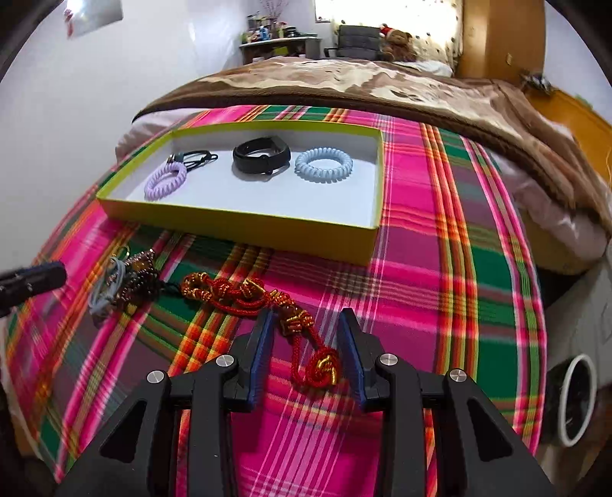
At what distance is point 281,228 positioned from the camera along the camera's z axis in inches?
5.27

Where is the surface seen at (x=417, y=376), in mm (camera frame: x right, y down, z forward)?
(38, 40, 66)

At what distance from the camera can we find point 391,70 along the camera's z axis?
41.15 inches

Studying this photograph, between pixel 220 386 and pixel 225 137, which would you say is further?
pixel 225 137

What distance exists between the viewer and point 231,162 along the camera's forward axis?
231 mm

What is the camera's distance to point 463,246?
14.9 centimetres

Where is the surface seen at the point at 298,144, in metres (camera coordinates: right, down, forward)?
(-0.006, -0.122, 0.236)

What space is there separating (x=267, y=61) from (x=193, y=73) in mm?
778

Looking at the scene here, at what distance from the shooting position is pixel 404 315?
12.4 cm

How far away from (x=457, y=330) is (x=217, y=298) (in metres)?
0.145

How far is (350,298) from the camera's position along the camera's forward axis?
0.134 metres

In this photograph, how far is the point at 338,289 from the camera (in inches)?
5.42

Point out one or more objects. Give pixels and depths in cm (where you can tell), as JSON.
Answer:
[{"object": "red knotted cord", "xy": [267, 301]}, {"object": "yellow tray", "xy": [237, 226], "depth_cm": 14.4}]

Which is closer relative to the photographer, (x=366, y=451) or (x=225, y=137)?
(x=366, y=451)

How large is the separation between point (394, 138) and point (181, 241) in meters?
0.266

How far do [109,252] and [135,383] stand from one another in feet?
0.441

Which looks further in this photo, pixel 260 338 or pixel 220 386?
pixel 260 338

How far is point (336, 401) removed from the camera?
9.9 centimetres
